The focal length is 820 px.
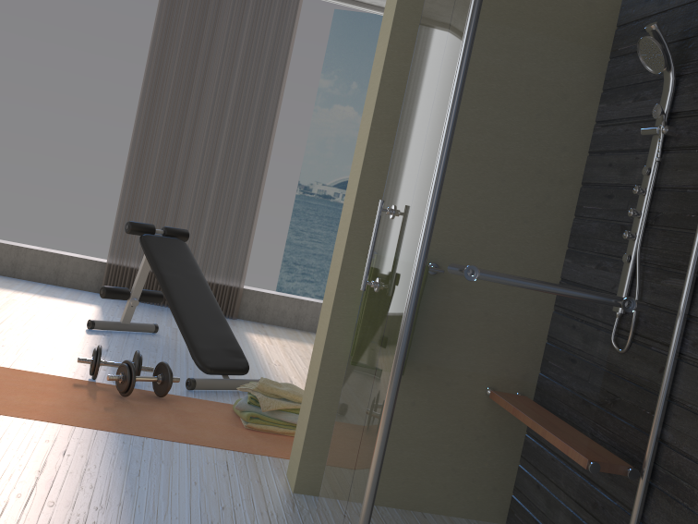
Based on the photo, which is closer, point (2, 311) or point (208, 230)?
point (2, 311)

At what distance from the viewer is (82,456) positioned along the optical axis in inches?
120

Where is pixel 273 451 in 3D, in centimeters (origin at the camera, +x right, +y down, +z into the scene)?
(-33, 83, 361)

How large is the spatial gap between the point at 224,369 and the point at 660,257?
8.64 feet

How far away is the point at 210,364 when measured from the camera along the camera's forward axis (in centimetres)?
441

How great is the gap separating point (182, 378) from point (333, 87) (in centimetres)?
3400

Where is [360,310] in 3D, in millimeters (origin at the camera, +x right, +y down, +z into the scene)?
(38, 163, 2804)

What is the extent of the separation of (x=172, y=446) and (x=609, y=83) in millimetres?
2203

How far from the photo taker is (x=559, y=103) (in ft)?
7.61

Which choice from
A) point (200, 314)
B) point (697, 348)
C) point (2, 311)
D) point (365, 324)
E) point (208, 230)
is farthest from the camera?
point (208, 230)

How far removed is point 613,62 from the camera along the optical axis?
2339 millimetres

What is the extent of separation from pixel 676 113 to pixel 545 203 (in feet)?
1.55

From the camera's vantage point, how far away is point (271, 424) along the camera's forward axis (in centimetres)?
385

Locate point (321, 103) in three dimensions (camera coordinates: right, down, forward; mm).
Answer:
(-1262, -7337, 37550)

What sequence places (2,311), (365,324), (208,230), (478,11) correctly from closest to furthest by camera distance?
1. (478,11)
2. (365,324)
3. (2,311)
4. (208,230)

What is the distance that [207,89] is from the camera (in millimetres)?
6528

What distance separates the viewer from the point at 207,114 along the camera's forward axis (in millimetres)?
6566

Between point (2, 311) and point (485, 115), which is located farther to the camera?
point (2, 311)

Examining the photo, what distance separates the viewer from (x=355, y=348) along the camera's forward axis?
2766 millimetres

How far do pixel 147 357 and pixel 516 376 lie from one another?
2.96 meters

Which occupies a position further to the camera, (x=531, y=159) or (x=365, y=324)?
(x=365, y=324)

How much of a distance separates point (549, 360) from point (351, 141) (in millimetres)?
35207

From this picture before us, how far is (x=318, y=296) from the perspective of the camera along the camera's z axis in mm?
37630
